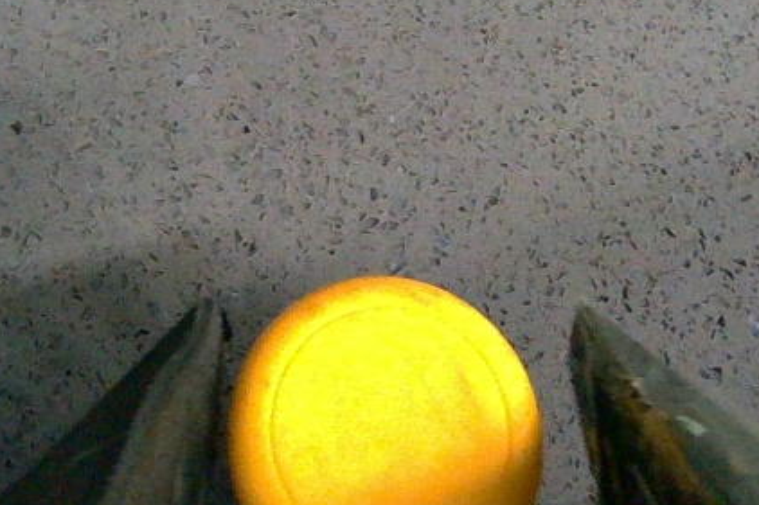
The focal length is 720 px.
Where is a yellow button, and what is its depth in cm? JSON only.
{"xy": [385, 434], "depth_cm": 8.0}
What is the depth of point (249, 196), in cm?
16.9
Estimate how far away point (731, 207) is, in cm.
17.3
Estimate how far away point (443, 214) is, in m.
0.17
